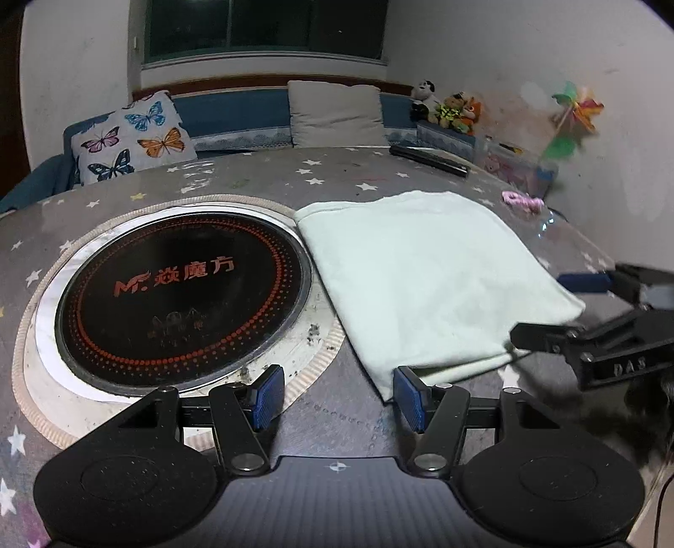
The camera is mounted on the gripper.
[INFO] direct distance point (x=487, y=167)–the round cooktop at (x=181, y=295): 166.0 cm
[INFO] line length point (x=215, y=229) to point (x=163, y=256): 6.5 cm
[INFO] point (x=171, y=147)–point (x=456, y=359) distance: 158.7 cm
